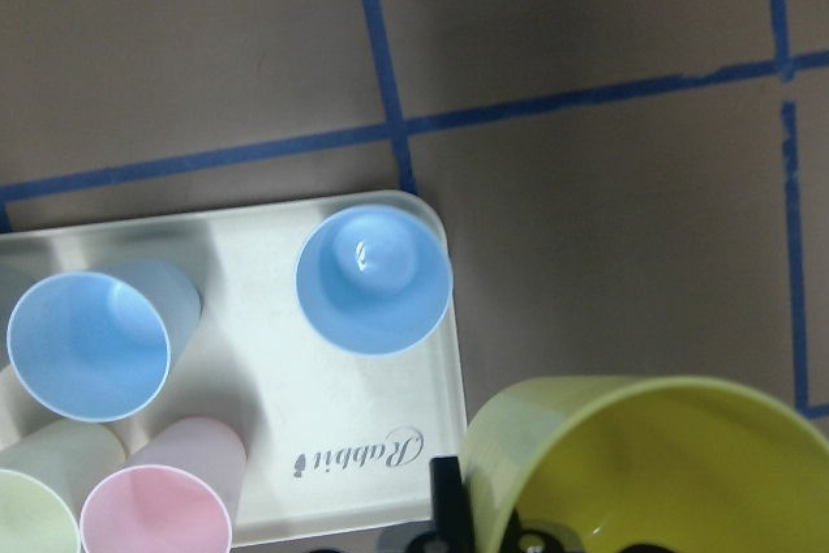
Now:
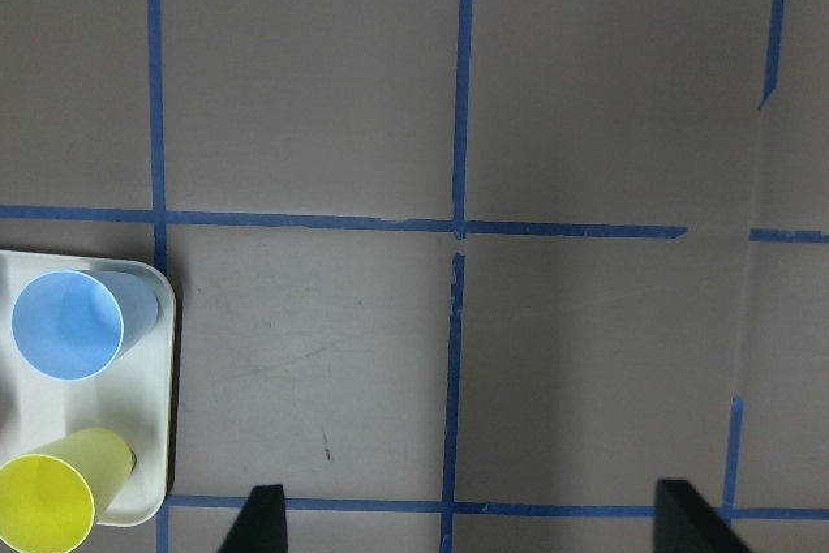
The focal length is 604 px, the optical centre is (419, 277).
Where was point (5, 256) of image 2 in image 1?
[207, 220]
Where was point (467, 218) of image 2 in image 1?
[793, 52]
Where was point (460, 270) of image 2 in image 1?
[791, 123]
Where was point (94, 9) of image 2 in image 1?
out of view
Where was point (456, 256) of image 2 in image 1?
[784, 105]
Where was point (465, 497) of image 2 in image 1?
[817, 405]
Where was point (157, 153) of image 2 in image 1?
[380, 42]
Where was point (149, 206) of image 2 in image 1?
[381, 118]
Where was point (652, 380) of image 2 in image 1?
out of view
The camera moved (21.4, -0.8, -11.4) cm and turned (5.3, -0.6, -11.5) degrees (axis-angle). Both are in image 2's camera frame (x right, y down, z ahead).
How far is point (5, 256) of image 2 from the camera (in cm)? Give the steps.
Match in image 1: (207, 220)
Lens distortion: small
With the camera's turn undone = (207, 220) rotated by (-5.3, 0.6, 11.5) degrees = (225, 236)
Disparity in x = 225 - 5 = 220 px
Pixels from centre = 225 - 419 = -194 px
Depth = (focal length * move right - pixels from centre * move ahead) / disparity = (604 * 21.4 - (-194) * (-11.4)) / 220 = (12925.6 - 2211.6) / 220 = 10714 / 220 = 48.7 cm
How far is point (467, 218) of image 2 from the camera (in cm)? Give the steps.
Match in image 1: (793, 52)
Lens distortion: small
With the camera's turn undone = (793, 52) rotated by (-5.3, 0.6, 11.5) degrees = (824, 189)
Disparity in x = 824 - 467 = 357 px
Pixels from centre = 824 - 419 = 405 px
Depth = (focal length * move right - pixels from centre * move ahead) / disparity = (604 * 21.4 - 405 * (-11.4)) / 357 = (12925.6 - (-4617)) / 357 = 17542.6 / 357 = 49.1 cm
